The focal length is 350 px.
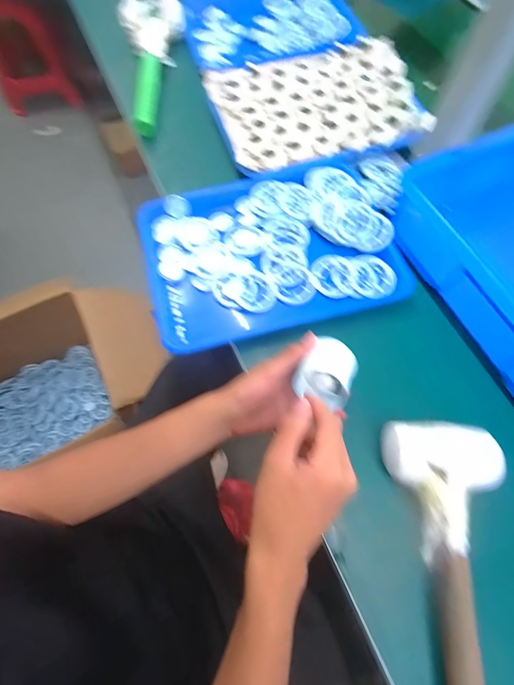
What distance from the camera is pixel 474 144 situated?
1.524 ft

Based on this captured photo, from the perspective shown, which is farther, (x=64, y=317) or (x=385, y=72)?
(x=64, y=317)

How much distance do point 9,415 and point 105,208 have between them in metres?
1.178

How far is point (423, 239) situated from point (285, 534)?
1.316 ft

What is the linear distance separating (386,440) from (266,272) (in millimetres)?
261

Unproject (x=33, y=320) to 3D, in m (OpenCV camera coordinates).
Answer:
(-0.615, -0.061, 0.956)

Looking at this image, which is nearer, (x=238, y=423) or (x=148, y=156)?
(x=238, y=423)

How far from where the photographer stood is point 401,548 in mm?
368

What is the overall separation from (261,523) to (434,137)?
1.721 feet

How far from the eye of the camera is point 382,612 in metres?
0.360

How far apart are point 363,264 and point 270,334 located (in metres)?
0.173

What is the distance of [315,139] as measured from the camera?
1.813 ft

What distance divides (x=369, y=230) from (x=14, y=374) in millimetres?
1097

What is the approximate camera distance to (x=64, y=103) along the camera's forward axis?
174.5 centimetres

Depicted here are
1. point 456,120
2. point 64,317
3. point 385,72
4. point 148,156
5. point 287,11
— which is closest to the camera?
point 456,120

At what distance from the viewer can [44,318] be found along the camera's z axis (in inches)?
38.19

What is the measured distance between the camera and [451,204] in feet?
1.581

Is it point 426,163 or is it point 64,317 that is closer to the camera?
point 426,163

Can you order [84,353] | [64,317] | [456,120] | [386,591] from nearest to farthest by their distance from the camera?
[386,591]
[456,120]
[64,317]
[84,353]

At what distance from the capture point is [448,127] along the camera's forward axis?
0.457m

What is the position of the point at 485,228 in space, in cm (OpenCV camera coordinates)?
(32.2, -16.1, 48.9)

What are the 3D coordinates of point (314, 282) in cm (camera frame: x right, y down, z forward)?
(7.9, -8.2, 47.6)

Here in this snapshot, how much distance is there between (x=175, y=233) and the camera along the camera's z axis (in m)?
0.516
